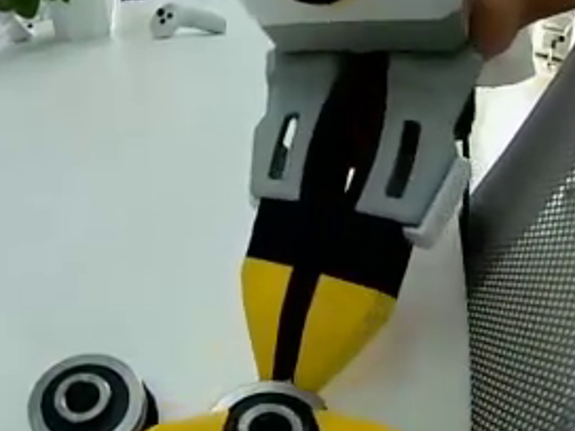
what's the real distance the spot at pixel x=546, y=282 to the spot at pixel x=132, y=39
0.715 meters
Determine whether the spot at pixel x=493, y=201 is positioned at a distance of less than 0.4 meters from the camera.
yes
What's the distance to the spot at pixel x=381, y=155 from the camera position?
0.142 meters
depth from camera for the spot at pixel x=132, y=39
0.688 meters
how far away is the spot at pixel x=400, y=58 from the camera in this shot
0.145 meters
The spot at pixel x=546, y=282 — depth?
0.193 meters
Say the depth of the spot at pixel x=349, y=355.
0.141 meters
